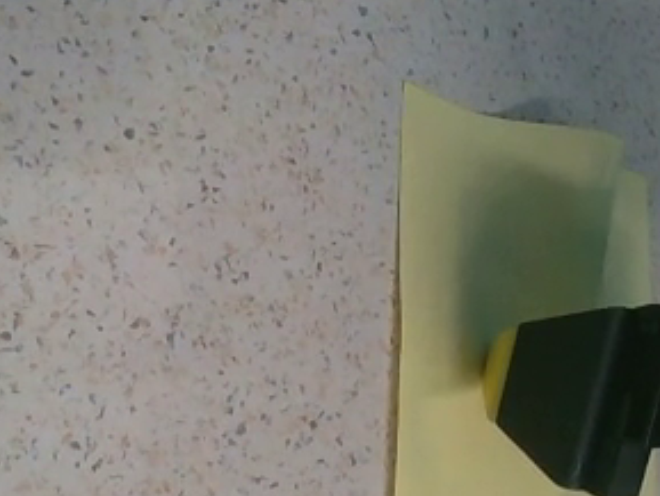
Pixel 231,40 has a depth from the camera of twenty-seven centimetres.
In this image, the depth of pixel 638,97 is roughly forty-six centimetres.
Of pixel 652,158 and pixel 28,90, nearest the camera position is pixel 28,90.
